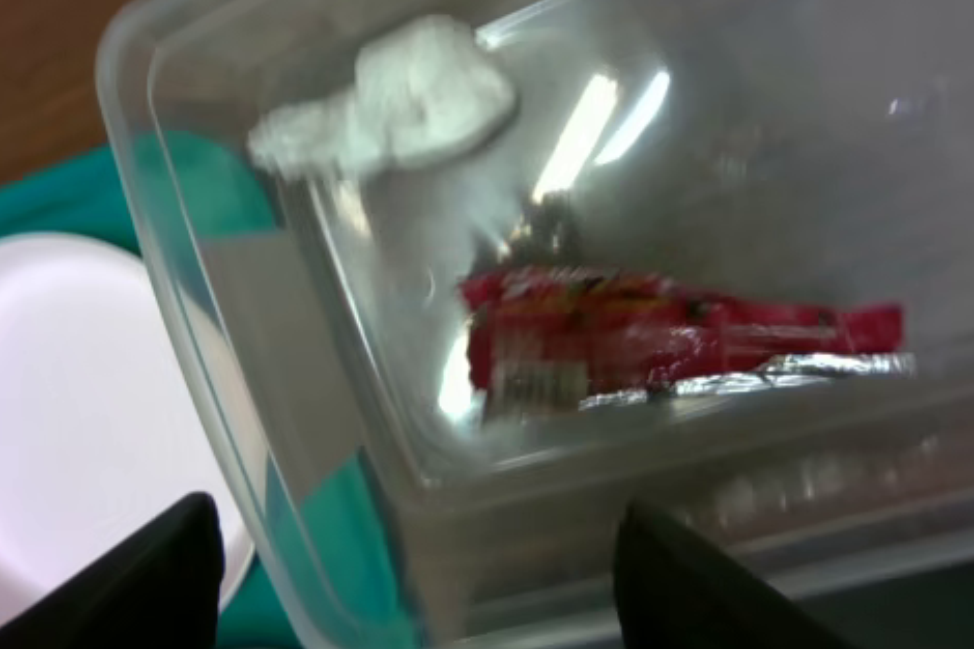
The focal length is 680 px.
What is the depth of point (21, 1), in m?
0.293
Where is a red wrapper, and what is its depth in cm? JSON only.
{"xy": [583, 332], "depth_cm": 23.9}
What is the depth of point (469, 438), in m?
0.263
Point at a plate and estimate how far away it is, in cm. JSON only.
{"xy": [44, 444], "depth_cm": 30.1}
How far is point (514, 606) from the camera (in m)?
0.270
